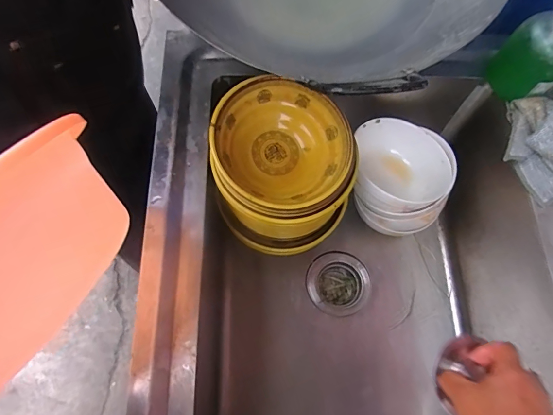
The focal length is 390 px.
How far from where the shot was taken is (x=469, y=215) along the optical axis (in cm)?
64.8

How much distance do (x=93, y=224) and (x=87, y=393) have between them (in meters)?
1.02

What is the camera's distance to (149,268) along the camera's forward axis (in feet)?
1.41

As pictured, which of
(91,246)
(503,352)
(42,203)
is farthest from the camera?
(503,352)

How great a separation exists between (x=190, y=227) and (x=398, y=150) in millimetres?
363

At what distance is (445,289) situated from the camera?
0.68 metres

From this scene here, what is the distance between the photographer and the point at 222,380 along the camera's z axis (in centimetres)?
59.7

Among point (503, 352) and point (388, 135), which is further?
point (388, 135)

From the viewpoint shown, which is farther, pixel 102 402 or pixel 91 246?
pixel 102 402

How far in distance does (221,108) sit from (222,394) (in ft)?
1.38

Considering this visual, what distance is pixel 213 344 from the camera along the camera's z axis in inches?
24.08

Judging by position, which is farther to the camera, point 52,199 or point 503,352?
point 503,352

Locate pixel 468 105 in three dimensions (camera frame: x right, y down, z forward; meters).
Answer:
(0.299, -0.160, 0.605)

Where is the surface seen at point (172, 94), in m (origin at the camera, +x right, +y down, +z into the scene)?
(-0.139, -0.150, 0.515)

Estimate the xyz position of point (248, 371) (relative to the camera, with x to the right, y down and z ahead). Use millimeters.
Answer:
(-44, 260, 612)

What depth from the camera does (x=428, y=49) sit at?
1.576 ft

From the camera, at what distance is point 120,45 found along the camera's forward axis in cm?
57.2

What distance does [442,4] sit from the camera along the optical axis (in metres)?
0.52

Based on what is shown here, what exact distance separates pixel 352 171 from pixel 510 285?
29.2cm

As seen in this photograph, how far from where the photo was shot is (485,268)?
0.60 metres

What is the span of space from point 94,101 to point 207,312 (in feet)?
1.25

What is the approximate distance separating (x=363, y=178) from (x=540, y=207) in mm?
221

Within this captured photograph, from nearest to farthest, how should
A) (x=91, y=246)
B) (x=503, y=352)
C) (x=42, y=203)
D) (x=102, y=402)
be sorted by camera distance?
(x=42, y=203)
(x=91, y=246)
(x=503, y=352)
(x=102, y=402)
